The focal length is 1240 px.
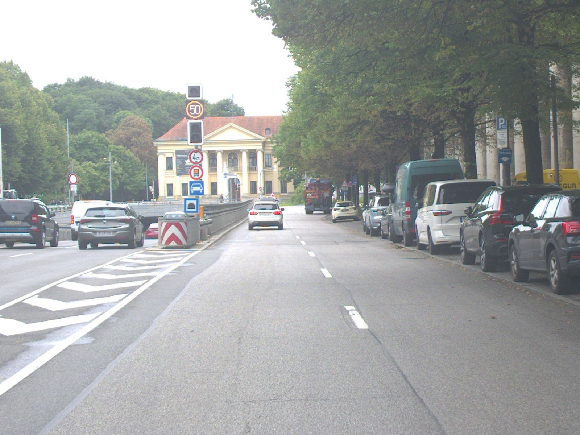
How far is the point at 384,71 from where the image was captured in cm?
3305

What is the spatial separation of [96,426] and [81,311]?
8.99 metres

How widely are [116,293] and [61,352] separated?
7710 mm

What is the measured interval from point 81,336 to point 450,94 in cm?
2831

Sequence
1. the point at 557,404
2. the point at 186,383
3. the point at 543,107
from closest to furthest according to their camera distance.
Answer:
the point at 557,404, the point at 186,383, the point at 543,107

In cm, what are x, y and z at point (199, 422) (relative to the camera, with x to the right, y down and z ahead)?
(-62, 139, 851)

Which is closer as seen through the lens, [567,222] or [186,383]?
[186,383]

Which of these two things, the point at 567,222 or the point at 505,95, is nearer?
the point at 567,222

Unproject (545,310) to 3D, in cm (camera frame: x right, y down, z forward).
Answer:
(342, 123, 1662)

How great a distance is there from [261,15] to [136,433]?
45.4ft

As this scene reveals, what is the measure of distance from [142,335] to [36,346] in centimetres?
139

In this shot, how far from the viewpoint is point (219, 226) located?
47.5 m

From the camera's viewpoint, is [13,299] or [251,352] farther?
[13,299]

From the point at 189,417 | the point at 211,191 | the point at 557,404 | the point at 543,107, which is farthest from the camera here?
the point at 211,191

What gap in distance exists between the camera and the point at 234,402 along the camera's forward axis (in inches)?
366

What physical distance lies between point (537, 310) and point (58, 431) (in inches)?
391

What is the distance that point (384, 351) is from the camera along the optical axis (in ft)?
40.6

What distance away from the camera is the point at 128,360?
11.8 metres

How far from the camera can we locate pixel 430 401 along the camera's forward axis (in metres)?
9.27

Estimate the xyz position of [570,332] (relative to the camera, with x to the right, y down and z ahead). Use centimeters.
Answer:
(314, 128, 1393)

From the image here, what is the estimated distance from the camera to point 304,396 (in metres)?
9.60

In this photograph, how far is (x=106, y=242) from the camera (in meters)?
38.6

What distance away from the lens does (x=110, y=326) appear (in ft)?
48.9
